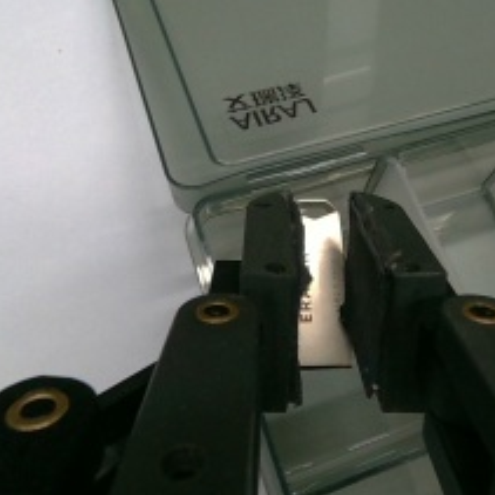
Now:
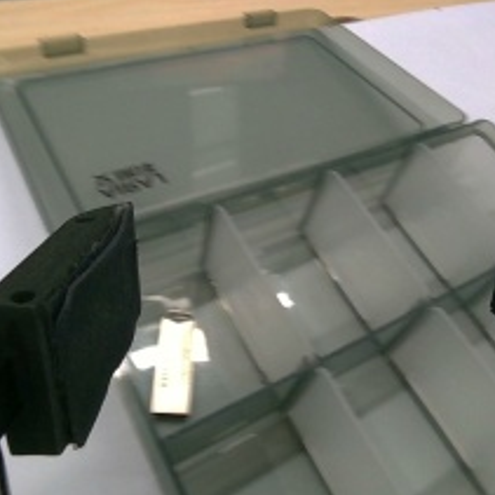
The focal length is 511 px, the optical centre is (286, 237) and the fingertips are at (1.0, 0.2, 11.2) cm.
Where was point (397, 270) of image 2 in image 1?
out of view
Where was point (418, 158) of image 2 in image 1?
out of view
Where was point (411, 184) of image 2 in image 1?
out of view
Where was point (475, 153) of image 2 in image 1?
out of view
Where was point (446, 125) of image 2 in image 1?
out of view
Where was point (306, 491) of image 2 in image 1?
out of view
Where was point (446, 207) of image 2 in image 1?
out of view
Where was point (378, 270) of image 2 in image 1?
out of view
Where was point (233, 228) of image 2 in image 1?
[409, 187]
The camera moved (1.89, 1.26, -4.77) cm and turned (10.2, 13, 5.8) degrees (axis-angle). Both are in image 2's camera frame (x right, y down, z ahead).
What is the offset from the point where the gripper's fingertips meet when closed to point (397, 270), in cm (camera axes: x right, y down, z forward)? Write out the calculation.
Same point in image 1: out of view, so can't triangulate
Depth by eye ≈ 18.0 cm
Right of the camera = (x − centre x) × depth ÷ focal length = (397 − 286) × 18.0 ÷ 511 = 3.9 cm
Down from the camera = (y − centre y) × depth ÷ focal length = (270 − 237) × 18.0 ÷ 511 = 1.2 cm
Offset = (right, down, depth) − fingertips = (3.9, 1.2, 18.0) − (1.0, 0.2, 11.2) = (2.9, 1.0, 6.8) cm
Between the fingers? no
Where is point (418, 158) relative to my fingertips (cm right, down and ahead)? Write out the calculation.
Same point in image 1: out of view, so can't triangulate
Depth by eye ≈ 22.0 cm
Right of the camera = (x − centre x) × depth ÷ focal length = (418 − 286) × 22.0 ÷ 511 = 5.7 cm
Down from the camera = (y − centre y) × depth ÷ focal length = (158 − 237) × 22.0 ÷ 511 = -3.4 cm
Offset = (right, down, depth) − fingertips = (5.7, -3.4, 22.0) − (1.0, 0.2, 11.2) = (4.7, -3.6, 10.8) cm
Between the fingers? no
